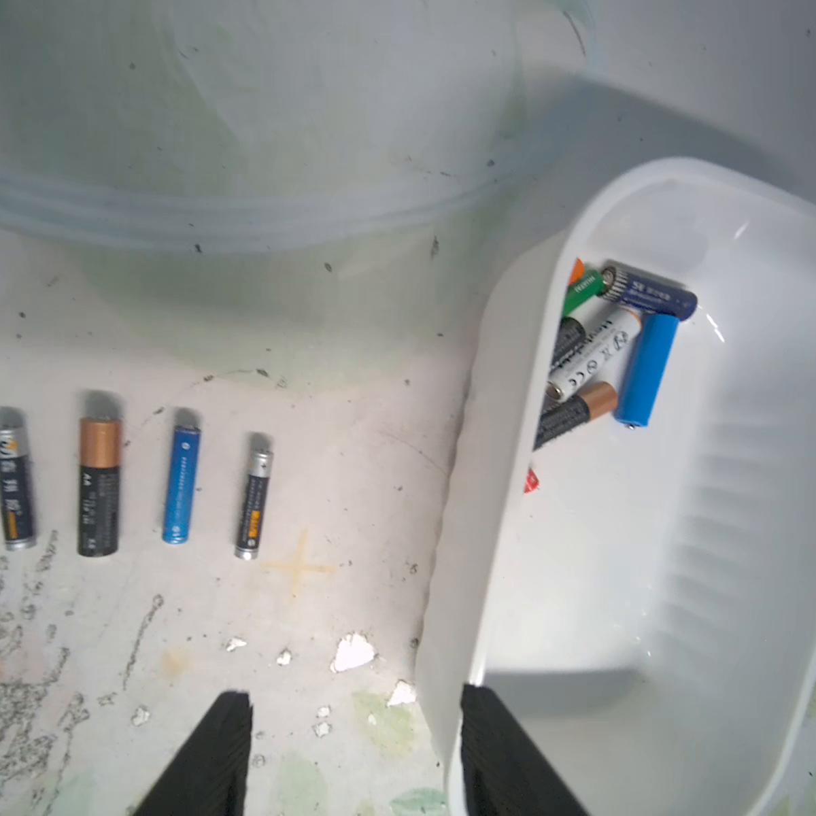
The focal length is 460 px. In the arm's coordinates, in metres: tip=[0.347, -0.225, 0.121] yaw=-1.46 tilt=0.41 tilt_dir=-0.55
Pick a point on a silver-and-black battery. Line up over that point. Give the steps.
Silver-and-black battery: at (258, 468)
Where the gripper would land: (292, 516)
Offset right in the image ≈ -0.015 m
Offset up in the image ≈ 0.023 m
Image right, in the arm's axes = (cos(yaw), sin(yaw)) = (cos(-1.46), sin(-1.46)) = (0.111, -0.994)
Image up, in the arm's axes = (-sin(yaw), cos(yaw)) = (0.994, 0.111)
Move = offset right × image right + offset up × image up = -0.015 × (0.111, -0.994) + 0.023 × (0.994, 0.111) = (0.021, 0.017) m
Goal = tip + move = (0.347, -0.225) + (0.021, 0.017) = (0.368, -0.208) m
Distance to move = √(0.021² + 0.017²) = 0.027 m
Lined up before the move (within 0.02 m)? 0.027 ≥ 0.02, so no
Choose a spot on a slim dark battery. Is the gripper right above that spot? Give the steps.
Slim dark battery: at (99, 432)
Where the gripper would land: (292, 516)
Offset right in the image ≈ -0.070 m
Offset up in the image ≈ 0.039 m
Image right, in the arm's axes = (cos(yaw), sin(yaw)) = (cos(-1.46), sin(-1.46)) = (0.111, -0.994)
Image up, in the arm's axes = (-sin(yaw), cos(yaw)) = (0.994, 0.111)
Move = offset right × image right + offset up × image up = -0.070 × (0.111, -0.994) + 0.039 × (0.994, 0.111) = (0.031, 0.074) m
Goal = tip + move = (0.347, -0.225) + (0.031, 0.074) = (0.378, -0.151) m
Distance to move = √(0.031² + 0.074²) = 0.080 m
Lined up (within 0.02 m)? 0.080 ≥ 0.02, so no
